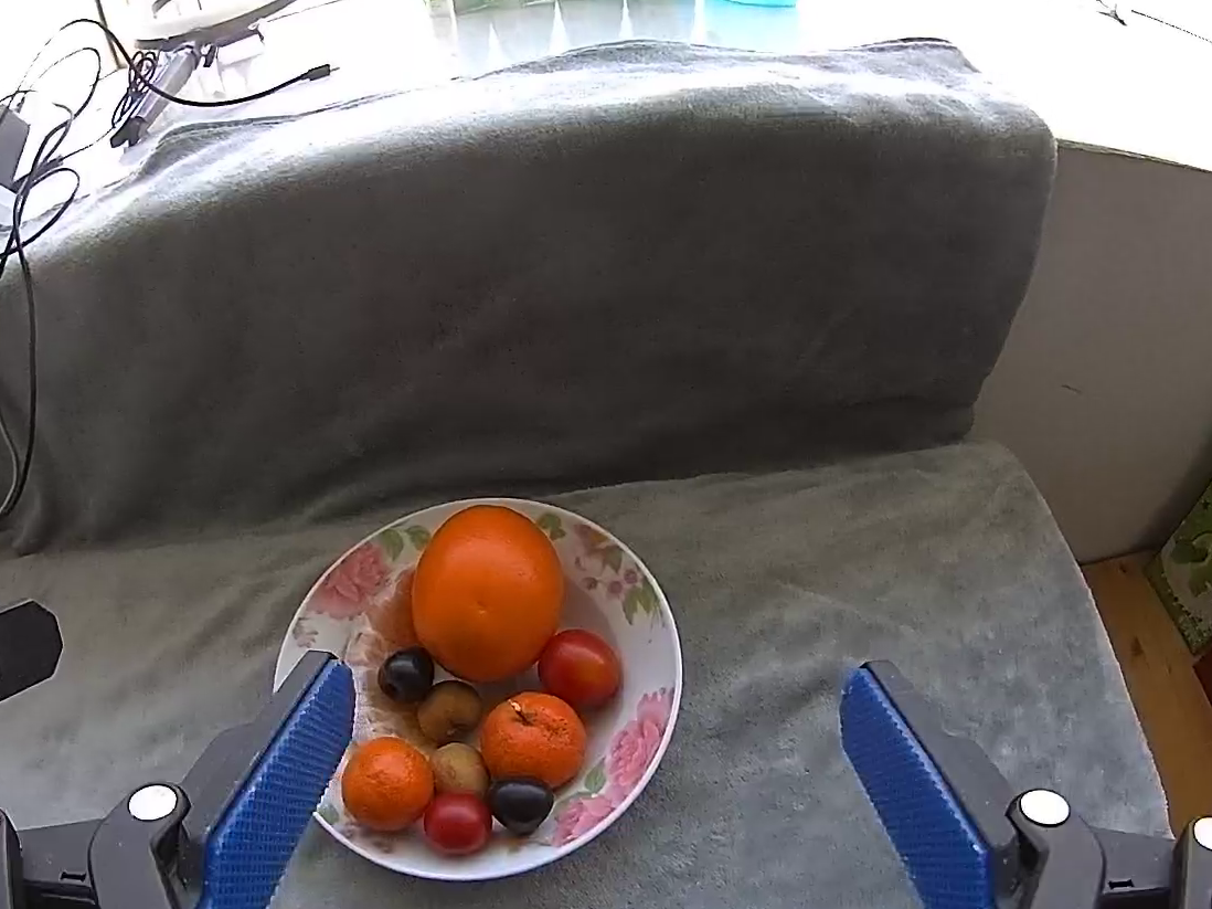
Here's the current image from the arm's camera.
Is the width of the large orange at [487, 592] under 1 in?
no
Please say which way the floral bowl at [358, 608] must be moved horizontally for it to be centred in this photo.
right
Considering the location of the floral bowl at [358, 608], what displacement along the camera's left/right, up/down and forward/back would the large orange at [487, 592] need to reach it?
left by 2.8 in, down by 0.7 in and forward by 1.9 in
